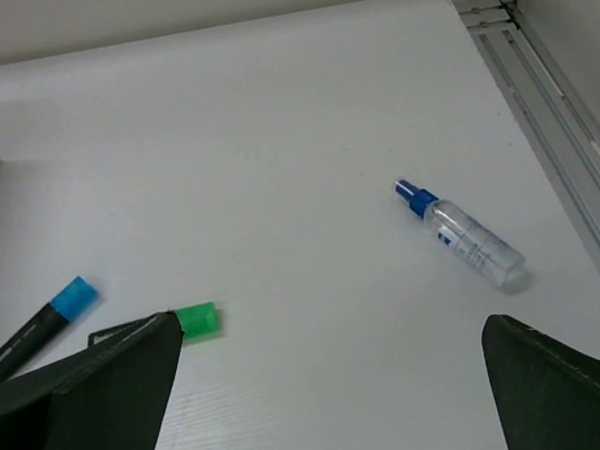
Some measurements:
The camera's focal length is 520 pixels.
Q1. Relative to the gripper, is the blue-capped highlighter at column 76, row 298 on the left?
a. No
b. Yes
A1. b

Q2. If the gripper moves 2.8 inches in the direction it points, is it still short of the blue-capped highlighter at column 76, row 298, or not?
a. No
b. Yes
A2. b

